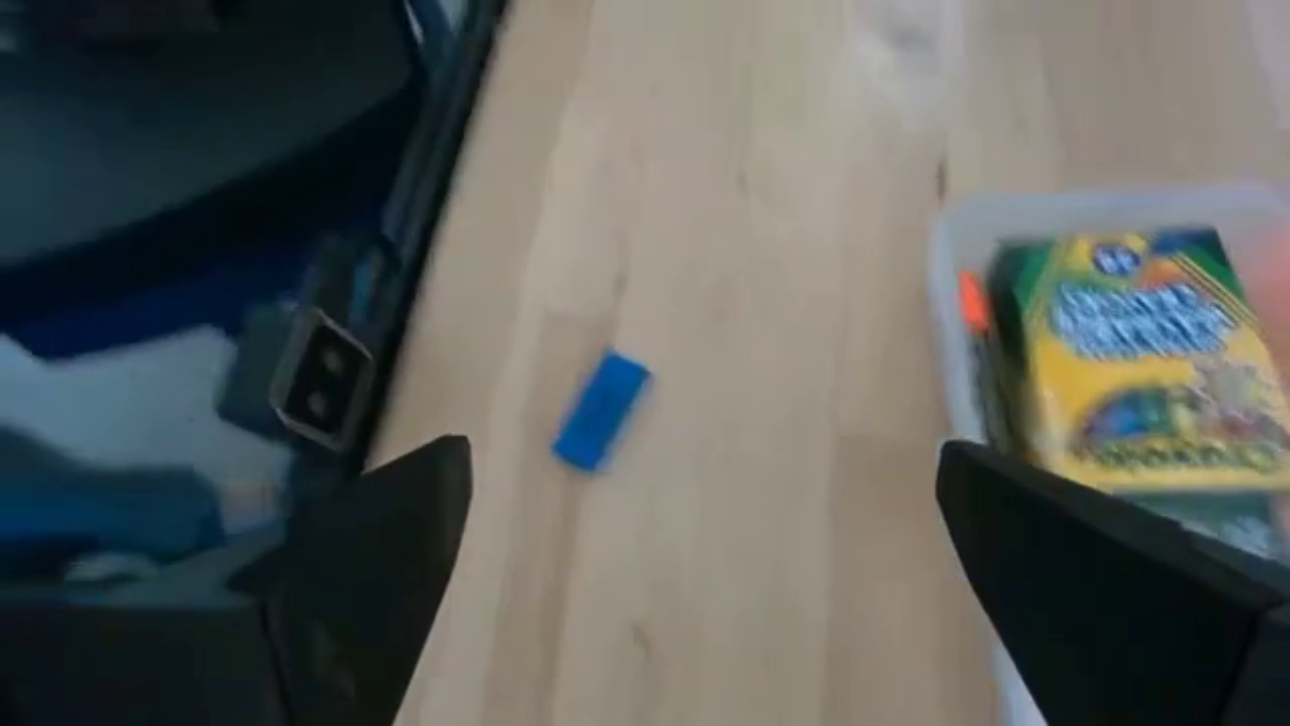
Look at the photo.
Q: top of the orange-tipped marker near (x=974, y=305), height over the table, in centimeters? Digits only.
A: 1.9
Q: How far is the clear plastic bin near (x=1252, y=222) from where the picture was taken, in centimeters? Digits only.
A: 26.2
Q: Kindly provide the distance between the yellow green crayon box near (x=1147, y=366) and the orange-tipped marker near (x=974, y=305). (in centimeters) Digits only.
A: 6.0
